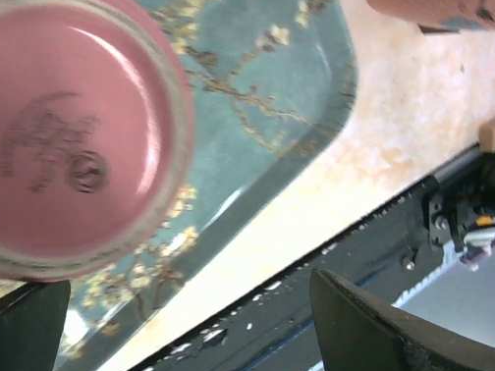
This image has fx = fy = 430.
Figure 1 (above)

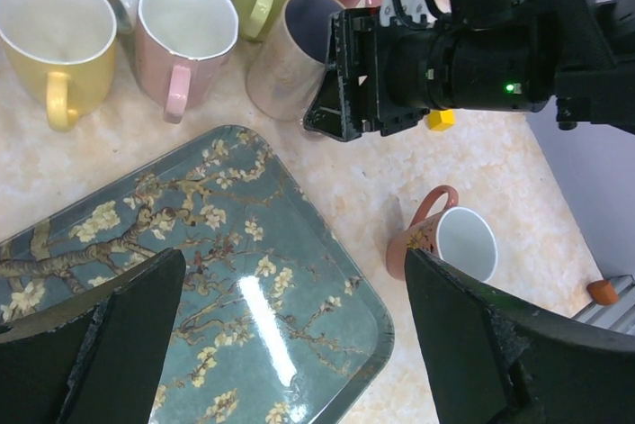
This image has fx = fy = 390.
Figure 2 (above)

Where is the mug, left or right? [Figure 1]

right

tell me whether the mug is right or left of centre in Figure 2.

right

